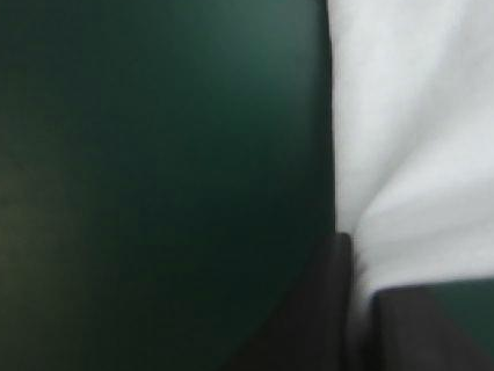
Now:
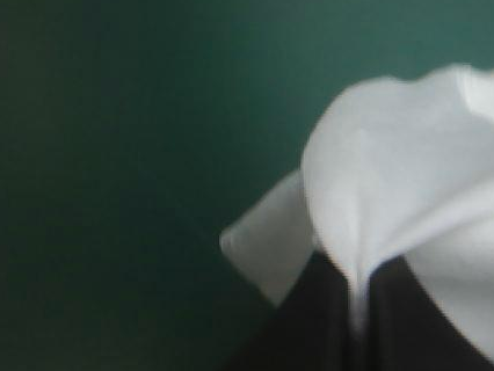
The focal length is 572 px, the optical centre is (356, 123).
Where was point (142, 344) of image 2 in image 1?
out of view
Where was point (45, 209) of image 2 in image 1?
out of view
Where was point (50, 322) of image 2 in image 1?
out of view
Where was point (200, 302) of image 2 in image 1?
out of view
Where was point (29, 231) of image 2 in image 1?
out of view
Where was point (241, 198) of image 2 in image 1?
out of view
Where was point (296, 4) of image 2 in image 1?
out of view
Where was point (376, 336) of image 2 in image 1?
on the gripper
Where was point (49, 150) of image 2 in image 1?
out of view
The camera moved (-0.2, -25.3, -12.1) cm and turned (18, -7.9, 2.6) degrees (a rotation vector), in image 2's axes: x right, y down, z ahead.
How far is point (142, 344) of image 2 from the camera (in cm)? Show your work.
In image 1: out of view, so can't triangulate
Depth ≈ 33.3 cm
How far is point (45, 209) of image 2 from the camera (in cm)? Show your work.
In image 1: out of view, so can't triangulate
Depth ≈ 35.4 cm
